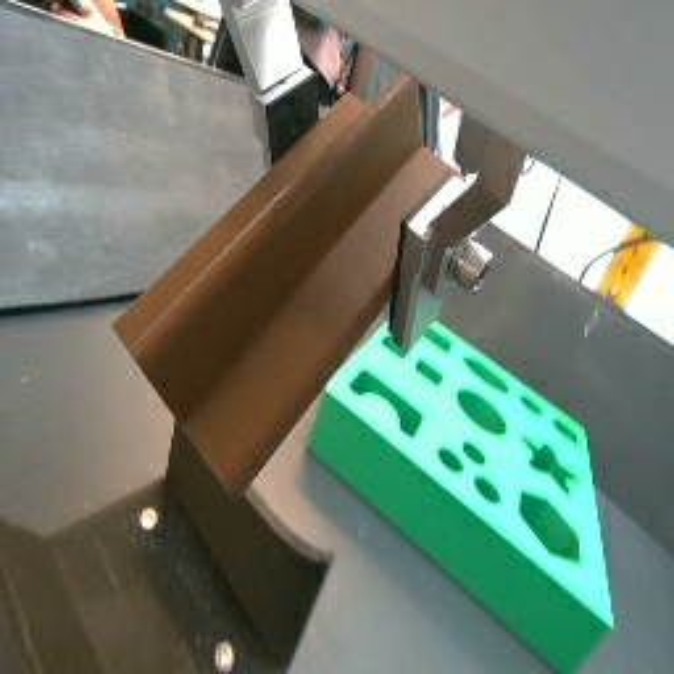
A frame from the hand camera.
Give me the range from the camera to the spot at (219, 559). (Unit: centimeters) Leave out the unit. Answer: 24.0
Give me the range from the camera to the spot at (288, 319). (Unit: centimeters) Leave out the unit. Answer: 13.9
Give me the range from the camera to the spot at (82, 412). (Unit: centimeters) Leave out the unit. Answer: 28.9
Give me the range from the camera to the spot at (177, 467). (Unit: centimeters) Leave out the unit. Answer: 25.9
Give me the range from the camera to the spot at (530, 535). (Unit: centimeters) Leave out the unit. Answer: 29.7
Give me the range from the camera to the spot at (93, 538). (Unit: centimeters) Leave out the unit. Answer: 22.6
